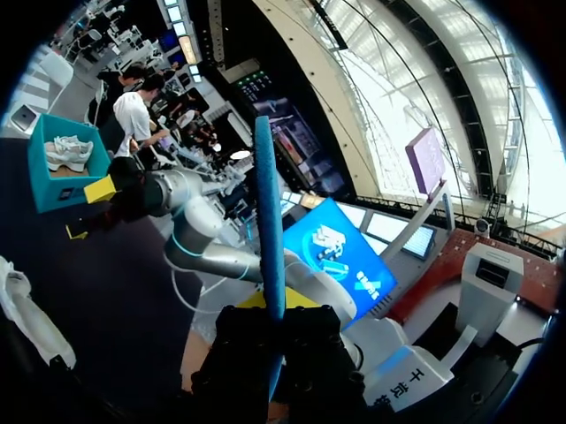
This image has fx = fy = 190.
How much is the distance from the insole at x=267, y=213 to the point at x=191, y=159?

387.5 centimeters

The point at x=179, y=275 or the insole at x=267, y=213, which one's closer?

the insole at x=267, y=213

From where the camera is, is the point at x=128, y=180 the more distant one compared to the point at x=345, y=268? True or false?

false

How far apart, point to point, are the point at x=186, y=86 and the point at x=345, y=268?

811.6 centimeters

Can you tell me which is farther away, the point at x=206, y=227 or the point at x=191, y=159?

the point at x=191, y=159

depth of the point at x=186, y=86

539.0 centimeters

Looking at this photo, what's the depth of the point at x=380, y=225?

326.0 centimeters

